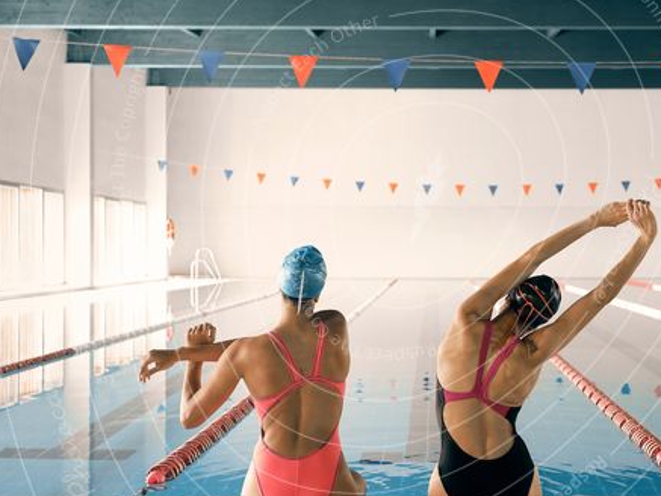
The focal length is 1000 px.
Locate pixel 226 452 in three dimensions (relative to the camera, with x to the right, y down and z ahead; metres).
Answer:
(-0.62, 1.24, 6.12)

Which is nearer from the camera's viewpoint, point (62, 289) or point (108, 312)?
point (108, 312)

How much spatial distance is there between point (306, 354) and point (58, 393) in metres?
5.03

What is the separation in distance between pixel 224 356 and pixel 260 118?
23.7 meters

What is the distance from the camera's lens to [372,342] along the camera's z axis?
11.7m

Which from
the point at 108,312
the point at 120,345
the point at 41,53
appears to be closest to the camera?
the point at 120,345

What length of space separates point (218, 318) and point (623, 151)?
15.1 meters

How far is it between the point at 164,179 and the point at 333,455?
22677 mm

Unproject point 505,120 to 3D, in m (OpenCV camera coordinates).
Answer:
(4.69, -3.42, 26.40)

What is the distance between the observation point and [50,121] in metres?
20.1

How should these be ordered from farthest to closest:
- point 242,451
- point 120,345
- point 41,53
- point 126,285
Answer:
1. point 126,285
2. point 41,53
3. point 120,345
4. point 242,451

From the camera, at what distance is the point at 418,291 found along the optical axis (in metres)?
21.2

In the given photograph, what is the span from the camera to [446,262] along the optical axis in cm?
2704

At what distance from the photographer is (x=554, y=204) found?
2646 cm

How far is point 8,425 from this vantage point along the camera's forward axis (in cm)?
678

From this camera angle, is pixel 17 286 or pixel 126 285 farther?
pixel 126 285

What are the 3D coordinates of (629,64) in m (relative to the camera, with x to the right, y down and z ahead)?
(4.80, -2.95, 15.66)

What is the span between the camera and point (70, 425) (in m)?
6.82

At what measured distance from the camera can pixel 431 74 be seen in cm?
2037

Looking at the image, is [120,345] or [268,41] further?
[268,41]

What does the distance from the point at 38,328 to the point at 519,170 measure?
16.5m

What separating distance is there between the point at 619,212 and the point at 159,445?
13.3ft

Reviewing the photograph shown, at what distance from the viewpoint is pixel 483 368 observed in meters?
3.44
